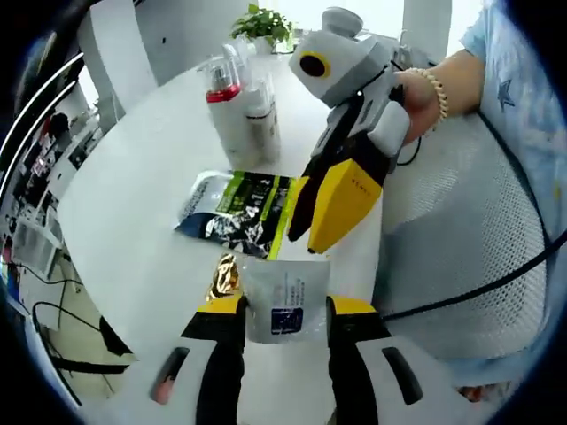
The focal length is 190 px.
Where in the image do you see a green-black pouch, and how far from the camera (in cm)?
(237,211), 23.6 cm

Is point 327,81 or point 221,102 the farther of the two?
point 221,102

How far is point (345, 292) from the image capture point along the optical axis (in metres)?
0.18

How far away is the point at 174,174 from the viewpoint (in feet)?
0.96

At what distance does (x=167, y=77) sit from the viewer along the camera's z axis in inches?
79.64

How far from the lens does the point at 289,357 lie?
0.15 meters

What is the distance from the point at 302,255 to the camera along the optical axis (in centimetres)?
20.4

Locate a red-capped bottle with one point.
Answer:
[226,113]

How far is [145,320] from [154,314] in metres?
0.02

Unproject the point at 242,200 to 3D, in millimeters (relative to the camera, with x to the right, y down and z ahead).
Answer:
(-59, -16, 244)

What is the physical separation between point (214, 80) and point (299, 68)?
0.10 metres

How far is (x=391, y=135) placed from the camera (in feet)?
0.30

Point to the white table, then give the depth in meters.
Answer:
[133, 204], 0.269 meters

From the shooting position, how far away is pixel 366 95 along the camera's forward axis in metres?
0.11

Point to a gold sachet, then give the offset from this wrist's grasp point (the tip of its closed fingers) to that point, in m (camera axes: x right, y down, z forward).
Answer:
[223, 276], offset (-0.069, 0.022, 0.071)

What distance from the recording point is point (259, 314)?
113 millimetres

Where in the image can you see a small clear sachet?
(285, 285)

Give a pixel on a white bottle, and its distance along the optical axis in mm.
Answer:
[263,113], 211 mm

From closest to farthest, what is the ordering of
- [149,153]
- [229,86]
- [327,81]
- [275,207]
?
[327,81] < [229,86] < [275,207] < [149,153]

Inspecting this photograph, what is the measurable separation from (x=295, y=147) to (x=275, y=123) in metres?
0.06

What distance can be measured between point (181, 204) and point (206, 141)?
0.508 ft

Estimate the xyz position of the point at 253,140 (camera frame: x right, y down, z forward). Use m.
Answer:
(-0.045, -0.099, 0.242)

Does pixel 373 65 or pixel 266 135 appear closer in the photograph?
pixel 373 65
